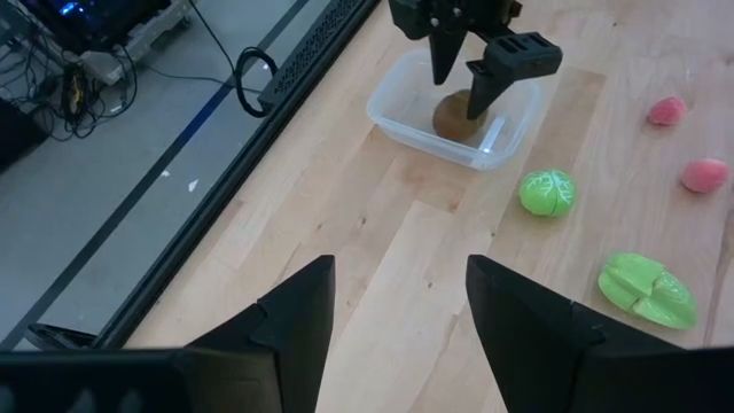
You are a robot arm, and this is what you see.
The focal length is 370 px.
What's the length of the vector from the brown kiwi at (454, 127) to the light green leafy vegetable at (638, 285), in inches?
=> roughly 8.8in
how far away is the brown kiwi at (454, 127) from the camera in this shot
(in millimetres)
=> The camera is 406mm from the brown kiwi at (454, 127).
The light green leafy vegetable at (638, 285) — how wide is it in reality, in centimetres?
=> Something like 4.5cm.
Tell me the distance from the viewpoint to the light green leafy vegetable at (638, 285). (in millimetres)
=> About 296mm.
